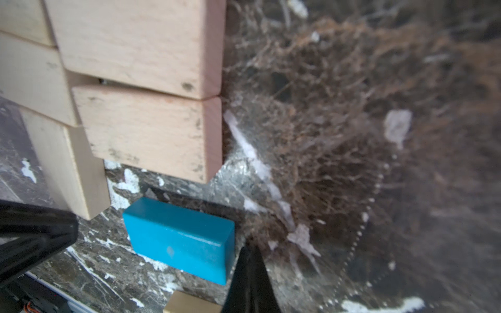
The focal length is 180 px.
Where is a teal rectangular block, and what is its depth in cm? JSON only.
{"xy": [186, 238], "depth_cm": 8.3}
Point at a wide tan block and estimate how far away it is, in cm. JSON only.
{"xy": [155, 132], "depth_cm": 6.6}
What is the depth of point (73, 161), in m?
0.090
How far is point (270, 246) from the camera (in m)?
0.092
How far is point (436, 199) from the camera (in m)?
0.061
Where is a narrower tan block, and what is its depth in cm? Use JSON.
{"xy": [73, 170], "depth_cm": 9.2}
